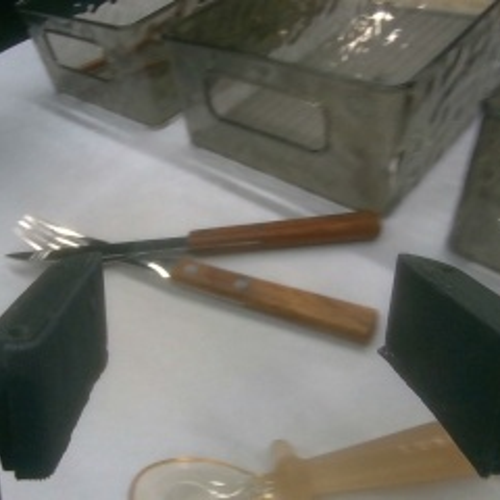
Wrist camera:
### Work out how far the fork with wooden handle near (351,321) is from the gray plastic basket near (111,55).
24.3 cm

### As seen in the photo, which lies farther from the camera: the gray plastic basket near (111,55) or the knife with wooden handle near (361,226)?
the gray plastic basket

